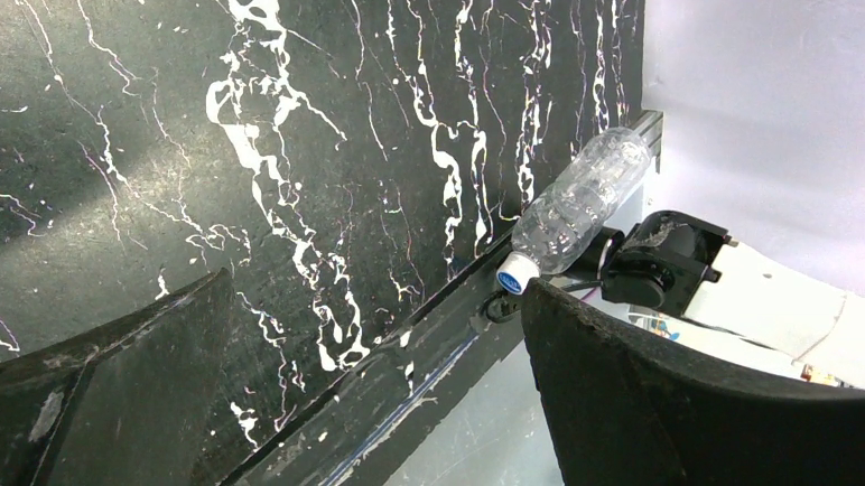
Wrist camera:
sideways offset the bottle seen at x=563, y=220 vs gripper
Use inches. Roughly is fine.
7 inches to the right.

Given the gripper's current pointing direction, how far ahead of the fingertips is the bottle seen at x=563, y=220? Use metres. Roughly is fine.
Roughly 0.20 metres.

